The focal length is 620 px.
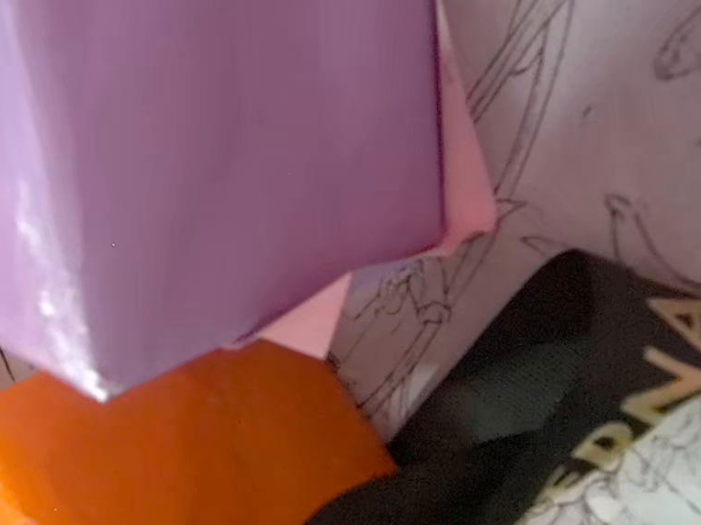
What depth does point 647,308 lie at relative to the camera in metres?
0.098

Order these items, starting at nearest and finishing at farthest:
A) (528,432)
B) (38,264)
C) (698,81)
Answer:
(38,264)
(698,81)
(528,432)

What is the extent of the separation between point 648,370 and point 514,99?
0.046m

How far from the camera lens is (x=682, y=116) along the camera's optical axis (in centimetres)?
9.8

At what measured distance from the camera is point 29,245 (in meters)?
0.064

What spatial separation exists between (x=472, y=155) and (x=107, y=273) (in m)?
0.073

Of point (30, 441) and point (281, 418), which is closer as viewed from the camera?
point (30, 441)

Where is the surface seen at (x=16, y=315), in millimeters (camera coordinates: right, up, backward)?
(-41, -6, -71)

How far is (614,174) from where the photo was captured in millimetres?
106

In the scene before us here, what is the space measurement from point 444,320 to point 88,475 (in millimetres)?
75

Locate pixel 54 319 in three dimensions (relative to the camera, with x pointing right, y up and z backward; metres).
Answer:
(-0.034, -0.006, -0.066)

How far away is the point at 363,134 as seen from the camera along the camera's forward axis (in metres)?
0.096

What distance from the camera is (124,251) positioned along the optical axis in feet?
0.218

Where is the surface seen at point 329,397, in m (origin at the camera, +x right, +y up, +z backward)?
(-0.006, -0.029, -0.143)

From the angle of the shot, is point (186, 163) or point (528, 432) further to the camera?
point (528, 432)

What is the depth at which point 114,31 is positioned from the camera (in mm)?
62

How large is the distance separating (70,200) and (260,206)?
0.025m

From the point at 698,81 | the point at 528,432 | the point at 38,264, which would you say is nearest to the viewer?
the point at 38,264

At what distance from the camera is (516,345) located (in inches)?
4.65

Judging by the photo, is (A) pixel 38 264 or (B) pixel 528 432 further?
(B) pixel 528 432

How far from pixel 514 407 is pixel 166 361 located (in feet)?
0.237

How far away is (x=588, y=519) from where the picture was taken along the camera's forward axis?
0.409 ft
